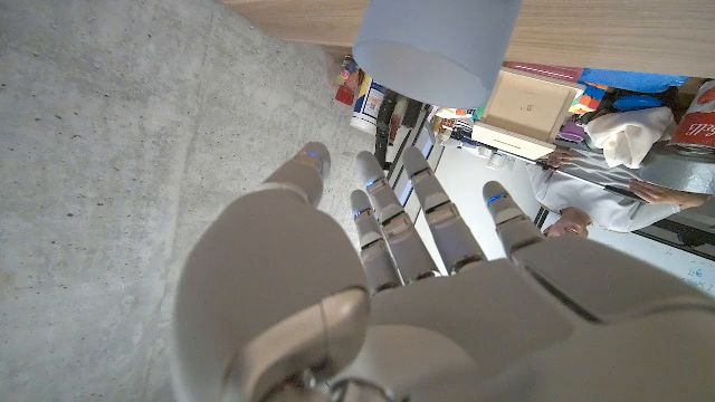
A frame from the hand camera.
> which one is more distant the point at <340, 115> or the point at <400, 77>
The point at <340, 115>.
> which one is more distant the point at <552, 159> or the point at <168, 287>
The point at <552, 159>.
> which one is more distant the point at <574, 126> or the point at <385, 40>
The point at <574, 126>.
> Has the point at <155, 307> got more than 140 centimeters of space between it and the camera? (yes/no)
No.
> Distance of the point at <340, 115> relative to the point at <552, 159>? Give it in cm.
105.9 centimeters.
